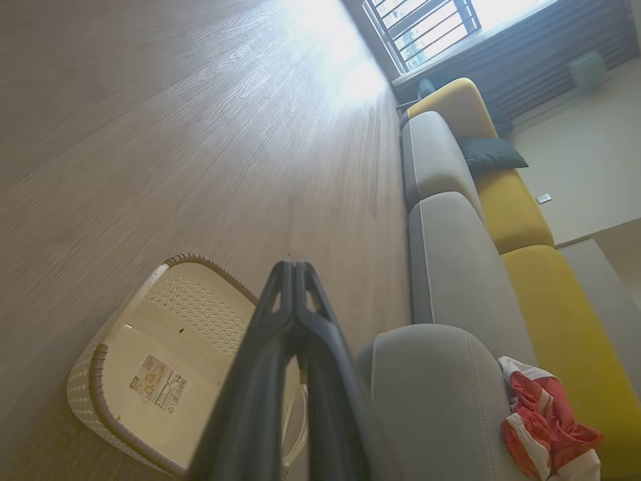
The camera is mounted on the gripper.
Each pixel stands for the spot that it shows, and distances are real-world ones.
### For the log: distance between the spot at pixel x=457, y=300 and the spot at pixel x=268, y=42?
roughly 50.0 inches

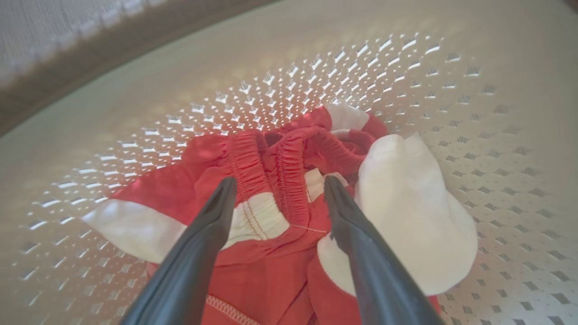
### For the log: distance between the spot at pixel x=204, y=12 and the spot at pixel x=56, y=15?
roughly 6.0 inches

